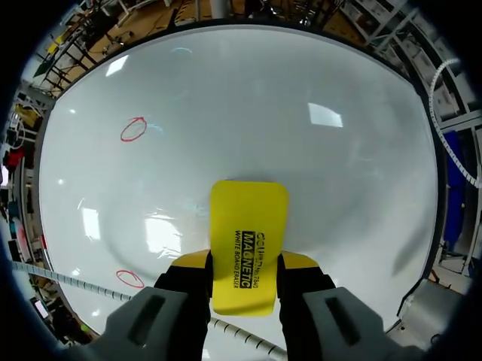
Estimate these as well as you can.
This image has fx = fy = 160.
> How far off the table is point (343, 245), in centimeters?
0.0 cm
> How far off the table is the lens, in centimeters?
12.5 cm
